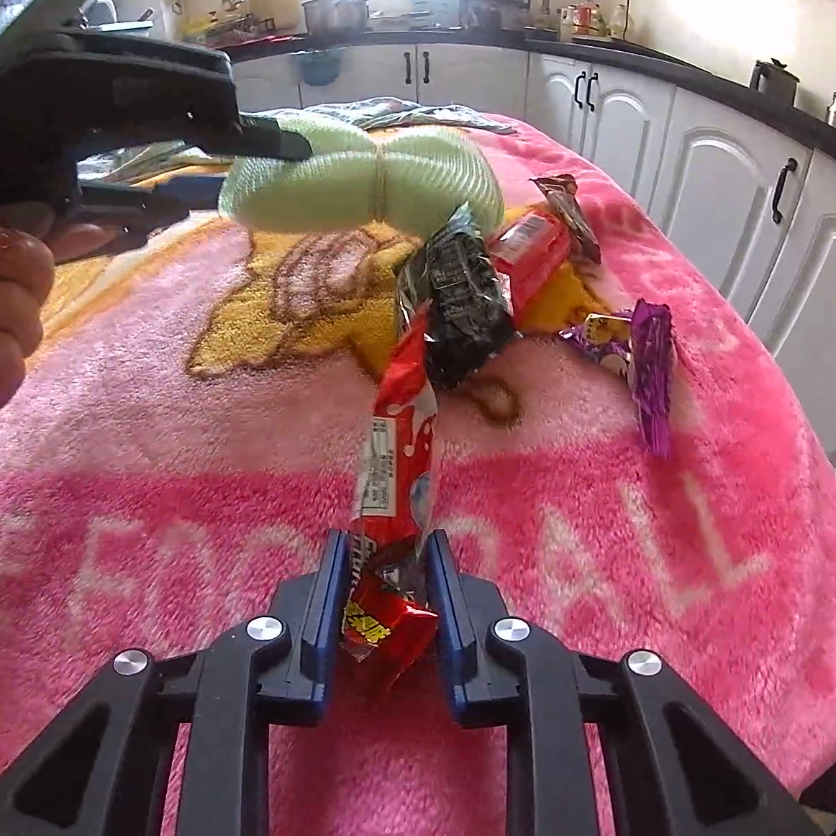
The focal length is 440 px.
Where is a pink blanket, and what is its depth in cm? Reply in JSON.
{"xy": [173, 459], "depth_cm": 14.7}
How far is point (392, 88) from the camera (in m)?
1.196
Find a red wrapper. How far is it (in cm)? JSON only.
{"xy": [388, 628], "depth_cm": 9.9}
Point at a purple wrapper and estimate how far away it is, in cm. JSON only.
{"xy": [632, 345], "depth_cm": 13.9}
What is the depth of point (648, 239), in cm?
25.4
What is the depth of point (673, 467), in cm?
13.7
